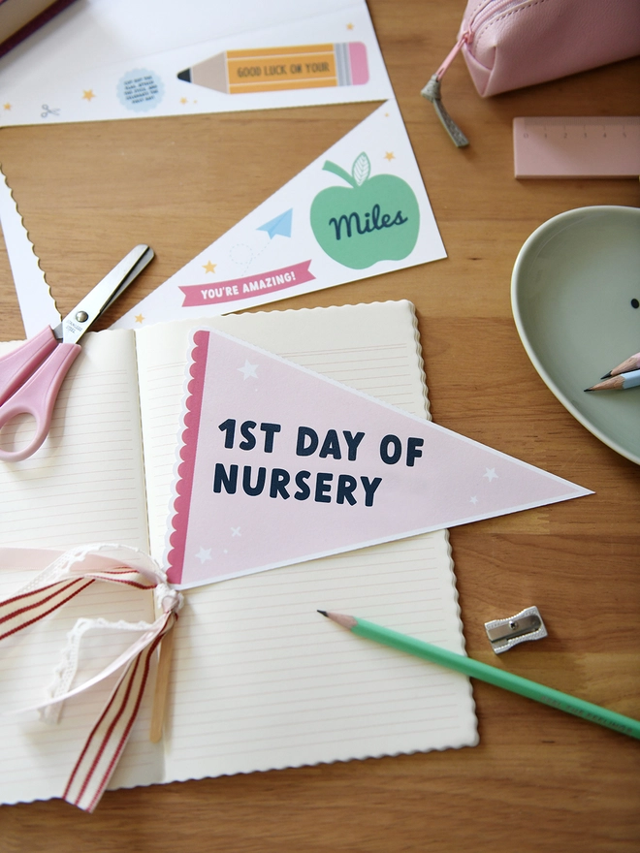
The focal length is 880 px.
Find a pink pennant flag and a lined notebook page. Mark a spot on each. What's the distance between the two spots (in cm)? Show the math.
Pink pennant flag: pixel (318, 469), depth ≈ 40.0 cm
Lined notebook page: pixel (272, 616), depth ≈ 38.6 cm
Difference in the image plane ≈ 6.7 cm
Depth difference = 40.0 - 38.6 = 1.4 cm
Straight-line distance = √(difference in the image plane² + depth difference²) = √(6.7² + 1.4²) = 6.8 cm
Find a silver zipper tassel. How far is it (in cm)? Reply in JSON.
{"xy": [437, 98], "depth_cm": 44.8}
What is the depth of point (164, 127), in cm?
44.6
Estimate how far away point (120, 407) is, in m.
0.406
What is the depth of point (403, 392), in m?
0.410
